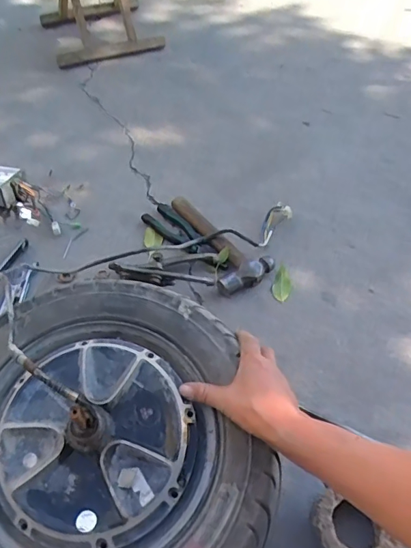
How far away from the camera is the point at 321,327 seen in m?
0.780

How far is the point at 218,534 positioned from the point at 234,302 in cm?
40.5

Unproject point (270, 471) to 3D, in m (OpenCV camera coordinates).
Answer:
(0.066, 0.202, 0.473)

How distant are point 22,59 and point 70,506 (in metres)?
1.041

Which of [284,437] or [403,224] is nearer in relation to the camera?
[284,437]

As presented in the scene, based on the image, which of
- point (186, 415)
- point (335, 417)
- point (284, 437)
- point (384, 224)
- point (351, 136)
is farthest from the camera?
point (351, 136)

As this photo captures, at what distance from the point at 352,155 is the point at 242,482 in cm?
81.5

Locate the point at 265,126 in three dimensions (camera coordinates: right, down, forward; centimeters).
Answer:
(13.4, -33.7, 108.1)

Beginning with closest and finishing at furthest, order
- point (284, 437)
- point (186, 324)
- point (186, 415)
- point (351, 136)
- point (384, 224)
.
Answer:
point (284, 437) < point (186, 415) < point (186, 324) < point (384, 224) < point (351, 136)

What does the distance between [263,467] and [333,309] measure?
1.272ft

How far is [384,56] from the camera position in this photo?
127.8cm

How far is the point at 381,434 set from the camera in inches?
26.71

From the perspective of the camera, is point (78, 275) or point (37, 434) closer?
point (37, 434)

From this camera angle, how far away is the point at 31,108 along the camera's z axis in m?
1.040

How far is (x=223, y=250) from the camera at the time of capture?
2.669ft

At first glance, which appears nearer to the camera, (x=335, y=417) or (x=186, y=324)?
(x=186, y=324)

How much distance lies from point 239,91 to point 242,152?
194 mm

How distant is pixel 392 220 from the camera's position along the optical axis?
0.952 meters

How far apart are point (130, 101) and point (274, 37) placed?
0.443 meters

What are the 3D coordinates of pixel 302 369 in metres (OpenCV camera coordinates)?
(0.149, 0.150, 0.731)

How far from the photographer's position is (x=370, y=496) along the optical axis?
0.380 meters

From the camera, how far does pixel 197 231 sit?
0.859 meters

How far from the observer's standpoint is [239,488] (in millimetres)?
455
